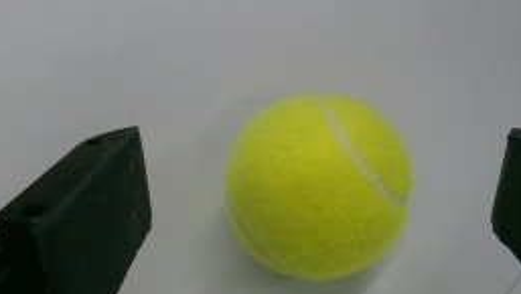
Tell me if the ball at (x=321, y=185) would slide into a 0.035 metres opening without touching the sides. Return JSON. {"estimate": false}
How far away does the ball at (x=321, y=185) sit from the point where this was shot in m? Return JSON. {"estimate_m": 0.133}
